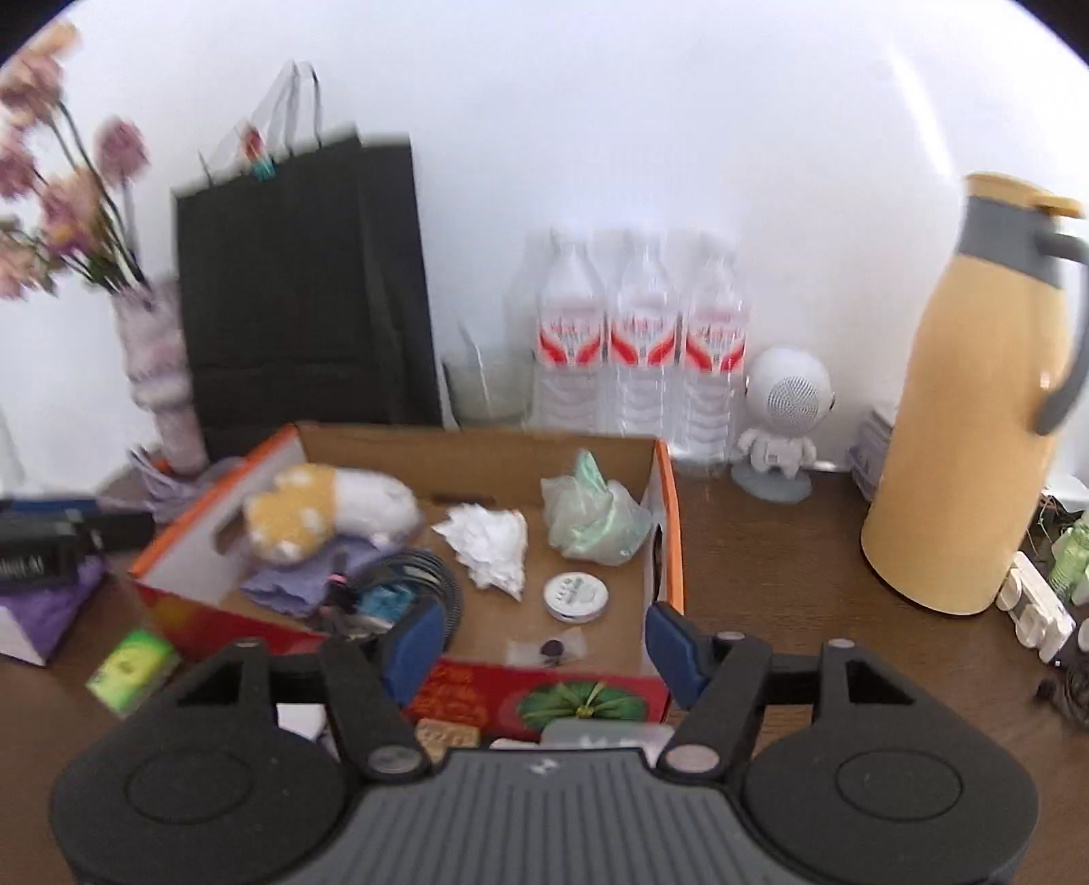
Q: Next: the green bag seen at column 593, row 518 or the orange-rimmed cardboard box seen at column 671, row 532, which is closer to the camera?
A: The orange-rimmed cardboard box
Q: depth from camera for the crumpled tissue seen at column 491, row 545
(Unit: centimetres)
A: 33.7 cm
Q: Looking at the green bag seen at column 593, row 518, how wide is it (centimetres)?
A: 7.9 cm
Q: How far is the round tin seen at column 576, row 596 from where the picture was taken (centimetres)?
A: 32.0 cm
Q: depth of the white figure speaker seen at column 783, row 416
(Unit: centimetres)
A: 40.0 cm
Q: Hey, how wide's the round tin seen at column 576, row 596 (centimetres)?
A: 4.2 cm
